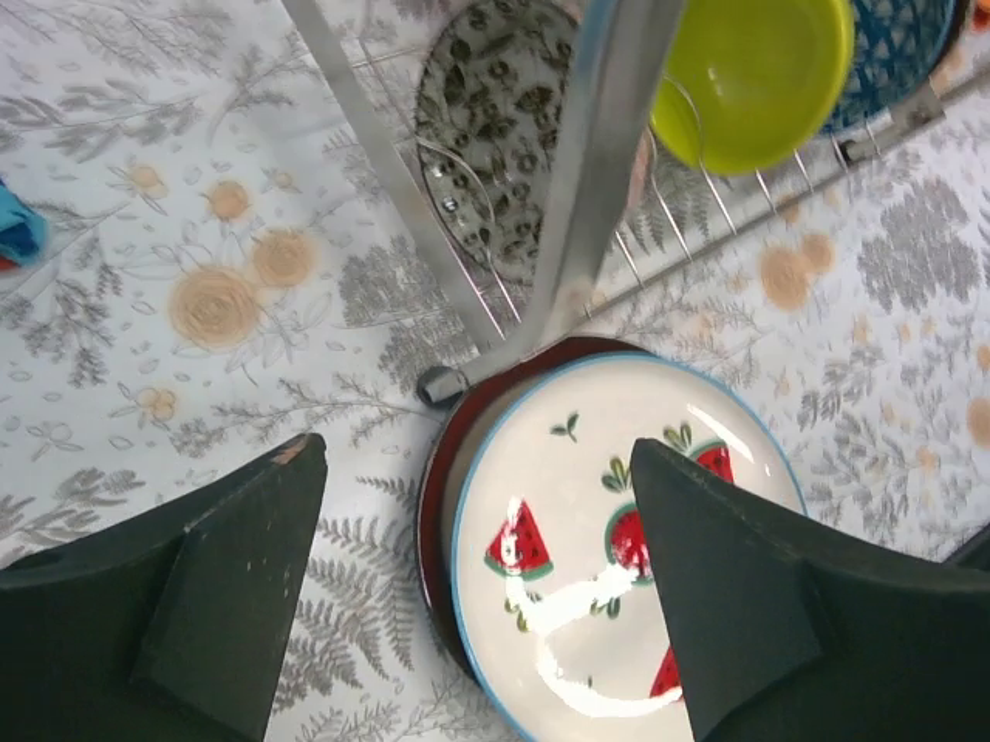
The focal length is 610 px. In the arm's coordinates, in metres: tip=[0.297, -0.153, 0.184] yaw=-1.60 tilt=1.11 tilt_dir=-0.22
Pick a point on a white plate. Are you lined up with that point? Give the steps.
White plate: pixel (559, 611)
Where the gripper would land if lowered straight down: (358, 473)
Offset right in the picture ~ 0.095 m
Offset up in the picture ~ -0.065 m
Picture right, in the arm's axes = (cos(yaw), sin(yaw)) = (cos(-1.60), sin(-1.60)) = (-0.029, -1.000)
Picture up, in the arm's axes = (-sin(yaw), cos(yaw)) = (1.000, -0.029)
Move = offset right * picture right + offset up * picture up = 0.095 * (-0.029, -1.000) + (-0.065) * (1.000, -0.029) = (-0.068, -0.093) m
Target = tip + move = (0.297, -0.153) + (-0.068, -0.093) = (0.229, -0.246) m
Length of the move = sqrt((-0.068)**2 + (-0.093)**2) = 0.115 m
Lined up (within 0.02 m)? 0.115 >= 0.02, so no
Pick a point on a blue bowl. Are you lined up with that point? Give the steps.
Blue bowl: pixel (902, 34)
Where the gripper would land if lowered straight down: (358, 473)
Offset right in the picture ~ 0.249 m
Offset up in the picture ~ 0.228 m
Picture right, in the arm's axes = (cos(yaw), sin(yaw)) = (cos(-1.60), sin(-1.60)) = (-0.029, -1.000)
Picture up, in the arm's axes = (-sin(yaw), cos(yaw)) = (1.000, -0.029)
Move = offset right * picture right + offset up * picture up = 0.249 * (-0.029, -1.000) + 0.228 * (1.000, -0.029) = (0.221, -0.256) m
Target = tip + move = (0.297, -0.153) + (0.221, -0.256) = (0.518, -0.409) m
Length of the move = sqrt(0.221**2 + (-0.256)**2) = 0.338 m
Lined up (within 0.02 m)? 0.338 >= 0.02, so no
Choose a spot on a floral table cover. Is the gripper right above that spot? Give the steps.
Floral table cover: pixel (228, 297)
Where the gripper would land if lowered straight down: (358, 473)
Offset right in the picture ~ -0.067 m
Offset up in the picture ~ 0.083 m
Picture right, in the arm's axes = (cos(yaw), sin(yaw)) = (cos(-1.60), sin(-1.60)) = (-0.029, -1.000)
Picture up, in the arm's axes = (-sin(yaw), cos(yaw)) = (1.000, -0.029)
Move = offset right * picture right + offset up * picture up = -0.067 * (-0.029, -1.000) + 0.083 * (1.000, -0.029) = (0.085, 0.065) m
Target = tip + move = (0.297, -0.153) + (0.085, 0.065) = (0.382, -0.088) m
Length of the move = sqrt(0.085**2 + 0.065**2) = 0.107 m
Lined up (within 0.02 m)? 0.107 >= 0.02, so no
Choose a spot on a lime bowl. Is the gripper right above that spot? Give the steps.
Lime bowl: pixel (758, 68)
Where the gripper would land if lowered straight down: (358, 473)
Offset right in the picture ~ 0.189 m
Offset up in the picture ~ 0.218 m
Picture right, in the arm's axes = (cos(yaw), sin(yaw)) = (cos(-1.60), sin(-1.60)) = (-0.029, -1.000)
Picture up, in the arm's axes = (-sin(yaw), cos(yaw)) = (1.000, -0.029)
Move = offset right * picture right + offset up * picture up = 0.189 * (-0.029, -1.000) + 0.218 * (1.000, -0.029) = (0.213, -0.195) m
Target = tip + move = (0.297, -0.153) + (0.213, -0.195) = (0.510, -0.348) m
Length of the move = sqrt(0.213**2 + (-0.195)**2) = 0.289 m
Lined up (within 0.02 m)? 0.289 >= 0.02, so no
